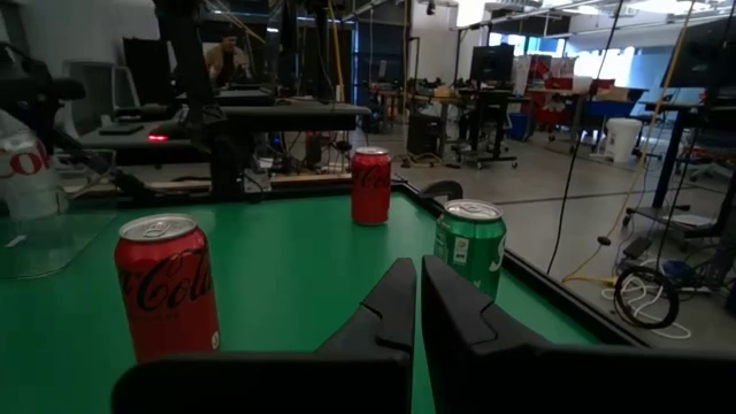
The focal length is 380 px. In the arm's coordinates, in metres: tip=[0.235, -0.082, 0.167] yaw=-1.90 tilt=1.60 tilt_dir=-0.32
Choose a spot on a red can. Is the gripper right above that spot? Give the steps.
Red can: pixel (162, 251)
Spot straight below the gripper: below the image
Offset right in the image ≈ -0.155 m
Offset up in the image ≈ 0.138 m
Image right, in the arm's axes = (cos(yaw), sin(yaw)) = (cos(-1.90), sin(-1.90)) = (-0.323, -0.946)
Image up, in the arm's axes = (-sin(yaw), cos(yaw)) = (0.946, -0.323)
Move = offset right × image right + offset up × image up = -0.155 × (-0.323, -0.946) + 0.138 × (0.946, -0.323) = (0.181, 0.102) m
Target = tip + move = (0.235, -0.082) + (0.181, 0.102) = (0.416, 0.020) m
Length of the move = √(0.181² + 0.102²) = 0.208 m
Lined up (within 0.02 m)? 0.208 ≥ 0.02, so no
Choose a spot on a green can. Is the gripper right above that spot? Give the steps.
Green can: pixel (472, 228)
Spot straight below the gripper: below the image
Offset right in the image ≈ 0.078 m
Offset up in the image ≈ 0.213 m
Image right, in the arm's axes = (cos(yaw), sin(yaw)) = (cos(-1.90), sin(-1.90)) = (-0.323, -0.946)
Image up, in the arm's axes = (-sin(yaw), cos(yaw)) = (0.946, -0.323)
Move = offset right × image right + offset up × image up = 0.078 × (-0.323, -0.946) + 0.213 × (0.946, -0.323) = (0.176, -0.143) m
Target = tip + move = (0.235, -0.082) + (0.176, -0.143) = (0.411, -0.225) m
Length of the move = √(0.176² + (-0.143)²) = 0.227 m
Lined up (within 0.02 m)? 0.227 ≥ 0.02, so no
